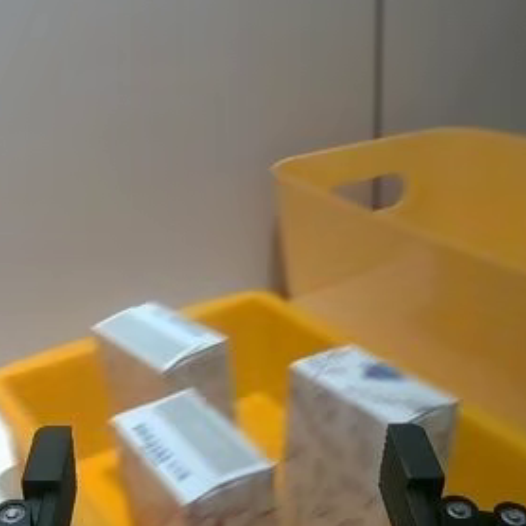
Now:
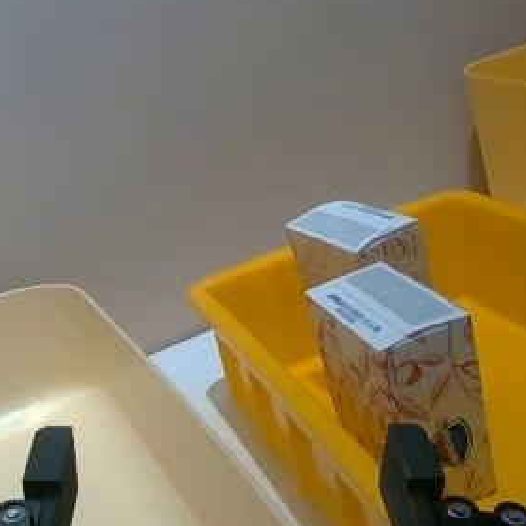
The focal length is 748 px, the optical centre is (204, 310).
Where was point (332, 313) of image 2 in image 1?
[137, 449]
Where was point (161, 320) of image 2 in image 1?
out of view
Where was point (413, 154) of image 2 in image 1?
[218, 239]
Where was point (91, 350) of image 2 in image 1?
out of view
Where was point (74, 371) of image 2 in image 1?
out of view
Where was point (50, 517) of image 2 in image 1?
on the gripper
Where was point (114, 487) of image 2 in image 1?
out of view
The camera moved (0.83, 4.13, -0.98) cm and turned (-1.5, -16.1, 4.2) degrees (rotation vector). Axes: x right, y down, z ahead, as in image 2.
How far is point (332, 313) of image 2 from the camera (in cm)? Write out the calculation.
Same point in image 1: (137, 449)
Lens distortion: small
Corrected for the turn = (137, 449) rotated by (1.5, 16.1, -4.2) degrees = (359, 428)
Shift in y = 428 - 313 = 115 px
Pixels from centre = 428 - 310 = 118 px
Depth = (focal length × move down - pixels from centre × move ahead) / shift = (748 × 4.13 - 118 × (-0.98)) / 115 = (3089.24 - (-115.64)) / 115 = 3204.88 / 115 = 27.9 cm
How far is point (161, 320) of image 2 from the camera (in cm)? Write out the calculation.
Same point in image 1: out of view, so can't triangulate
Estimated depth ≈ 51.8 cm
